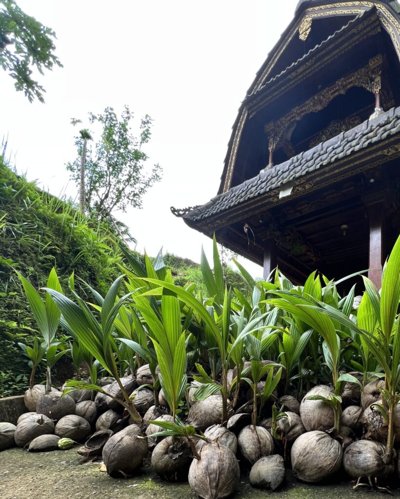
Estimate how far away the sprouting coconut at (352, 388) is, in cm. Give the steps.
Edge pixels: (355, 371), (350, 404)
Actual span: about 12.5 cm
Span in pixels = sqrt((355 - 350)^2 + (404 - 371)^2) = 33 px
Focal length: about 290 px
Distance from the camera = focal length * actual span / span in pixels = 290 * 12.5 / 33 = 109.8 cm
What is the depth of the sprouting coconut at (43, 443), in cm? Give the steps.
Edge pixels: (29, 444), (58, 442)
Actual span: about 13.3 cm
Span in pixels = sqrt((58 - 29)^2 + (444 - 442)^2) = 29 px
Distance from the camera = focal length * actual span / span in pixels = 290 * 13.3 / 29 = 133.0 cm
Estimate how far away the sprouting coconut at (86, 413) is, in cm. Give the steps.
Edge pixels: (91, 400), (91, 424)
Actual span: about 12.6 cm
Span in pixels = 424 - 400 = 24 px
Distance from the camera = focal length * actual span / span in pixels = 290 * 12.6 / 24 = 152.2 cm
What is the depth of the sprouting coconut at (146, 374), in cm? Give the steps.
Edge pixels: (135, 373), (160, 373)
Actual span: about 12.0 cm
Span in pixels = 160 - 135 = 25 px
Distance from the camera = focal length * actual span / span in pixels = 290 * 12.0 / 25 = 139.2 cm
